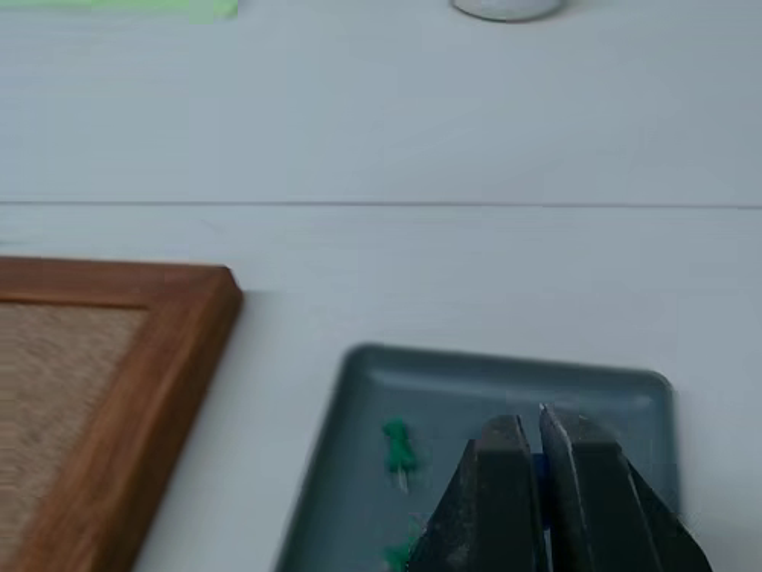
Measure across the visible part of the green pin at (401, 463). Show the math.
True size: about 2.2 cm
Edge pixels: (396, 419), (405, 493)
Size in pixels = sqrt((405 - 396)^2 + (493 - 419)^2) = 75 px
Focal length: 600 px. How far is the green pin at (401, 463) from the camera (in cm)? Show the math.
Depth = focal length * true size / size in pixels = 600 * 2.2 / 75 = 17.6 cm
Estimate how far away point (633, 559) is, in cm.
6.2
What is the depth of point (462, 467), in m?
0.077
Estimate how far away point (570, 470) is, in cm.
7.3
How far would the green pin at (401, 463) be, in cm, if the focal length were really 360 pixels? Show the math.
Depth = focal length * true size / size in pixels = 360 * 2.2 / 75 = 10.6 cm
